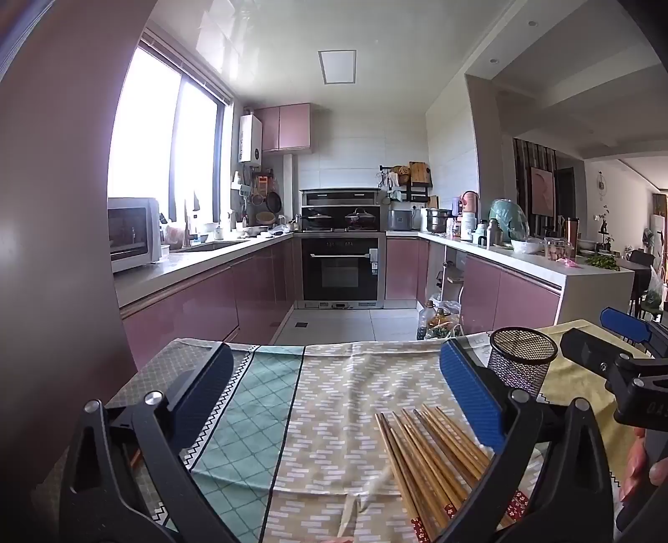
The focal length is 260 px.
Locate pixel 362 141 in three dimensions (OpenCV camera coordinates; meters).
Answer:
(0.315, -1.526, 2.793)

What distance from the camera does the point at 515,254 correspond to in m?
0.970

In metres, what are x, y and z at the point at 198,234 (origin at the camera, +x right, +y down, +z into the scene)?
(-0.973, -0.252, 1.616)

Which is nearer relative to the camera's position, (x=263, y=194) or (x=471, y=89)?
(x=471, y=89)

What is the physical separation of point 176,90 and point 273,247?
153.5cm

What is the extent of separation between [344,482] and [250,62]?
245.4 cm

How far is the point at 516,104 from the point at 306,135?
2.483m

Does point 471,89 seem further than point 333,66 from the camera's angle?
No

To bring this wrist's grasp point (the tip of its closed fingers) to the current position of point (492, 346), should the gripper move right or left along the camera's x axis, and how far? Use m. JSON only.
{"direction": "right", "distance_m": 0.171}

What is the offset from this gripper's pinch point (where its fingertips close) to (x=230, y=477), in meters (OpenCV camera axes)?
(-0.100, 0.161, 0.037)

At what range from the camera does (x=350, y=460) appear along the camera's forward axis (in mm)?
202

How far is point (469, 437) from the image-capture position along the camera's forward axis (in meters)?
0.210

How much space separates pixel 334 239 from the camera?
2.498 metres

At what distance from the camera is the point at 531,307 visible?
2.469 feet

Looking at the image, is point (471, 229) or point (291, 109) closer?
point (471, 229)

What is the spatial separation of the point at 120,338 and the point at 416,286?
8.369 ft

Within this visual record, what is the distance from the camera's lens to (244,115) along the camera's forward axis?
7.319 ft

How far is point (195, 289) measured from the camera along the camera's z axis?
83.6cm

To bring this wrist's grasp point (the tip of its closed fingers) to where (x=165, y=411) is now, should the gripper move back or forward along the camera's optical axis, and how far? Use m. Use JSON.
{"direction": "back", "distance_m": 0.077}

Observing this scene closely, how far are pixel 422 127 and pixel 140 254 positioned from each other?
124.62 inches

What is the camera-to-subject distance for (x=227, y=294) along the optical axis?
1.107 m

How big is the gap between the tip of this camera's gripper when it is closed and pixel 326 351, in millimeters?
303

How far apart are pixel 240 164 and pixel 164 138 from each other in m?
1.071

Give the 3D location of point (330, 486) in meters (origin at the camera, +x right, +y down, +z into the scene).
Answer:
(-0.005, 0.195, 0.170)

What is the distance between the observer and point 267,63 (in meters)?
1.591

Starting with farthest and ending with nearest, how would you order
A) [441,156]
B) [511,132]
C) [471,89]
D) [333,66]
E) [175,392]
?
[511,132] > [441,156] > [333,66] > [471,89] > [175,392]

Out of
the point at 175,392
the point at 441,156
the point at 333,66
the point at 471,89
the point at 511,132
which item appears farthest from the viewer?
the point at 511,132
